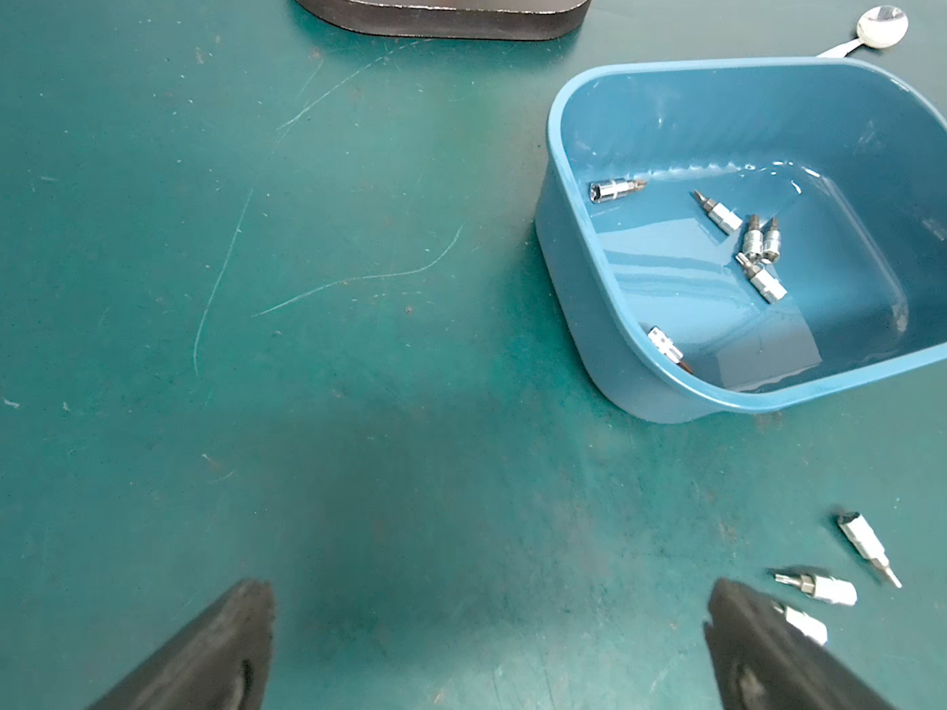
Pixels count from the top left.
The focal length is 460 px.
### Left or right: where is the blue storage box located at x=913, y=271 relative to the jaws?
right

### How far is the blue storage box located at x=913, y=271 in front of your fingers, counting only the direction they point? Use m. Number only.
0.196

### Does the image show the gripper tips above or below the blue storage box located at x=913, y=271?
below

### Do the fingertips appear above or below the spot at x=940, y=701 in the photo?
above

